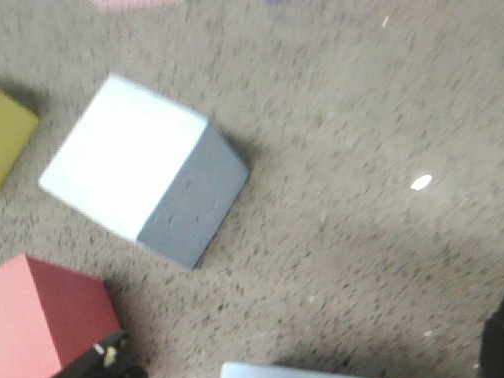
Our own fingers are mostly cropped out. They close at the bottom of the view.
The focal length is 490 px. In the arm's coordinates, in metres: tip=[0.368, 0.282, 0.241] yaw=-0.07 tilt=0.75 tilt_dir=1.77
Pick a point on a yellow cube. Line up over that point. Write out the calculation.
Yellow cube: pixel (9, 124)
Spot straight below the gripper: (346, 376)
Error right in the image ≈ -0.197 m
Error up in the image ≈ 0.151 m
Image right, in the arm's axes = (cos(yaw), sin(yaw)) = (cos(-0.07), sin(-0.07)) = (0.998, -0.070)
Image up, in the arm's axes = (-sin(yaw), cos(yaw)) = (0.070, 0.998)
Move = error right × image right + error up × image up = -0.197 × (0.998, -0.070) + 0.151 × (0.070, 0.998) = (-0.186, 0.164) m
New position = tip + move = (0.368, 0.282) + (-0.186, 0.164) = (0.182, 0.446) m
Distance to move = √((-0.186)² + 0.164²) = 0.248 m
Lined up to begin with (within 0.02 m)? 0.248 ≥ 0.02, so no
